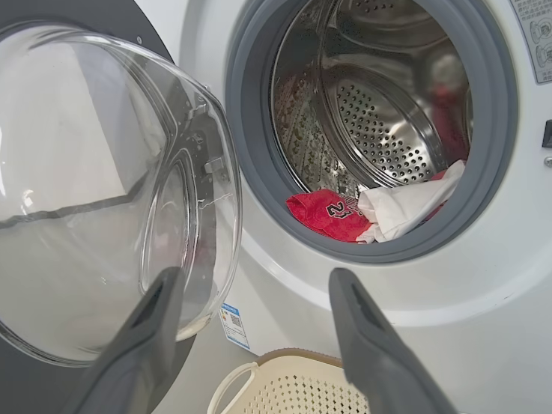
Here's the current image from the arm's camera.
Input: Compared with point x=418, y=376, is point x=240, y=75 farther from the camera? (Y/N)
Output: Y
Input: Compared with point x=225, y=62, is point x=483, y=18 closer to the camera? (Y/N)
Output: Y
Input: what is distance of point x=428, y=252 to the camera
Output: approximately 393 millimetres
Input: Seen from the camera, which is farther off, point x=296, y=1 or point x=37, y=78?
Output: point x=296, y=1
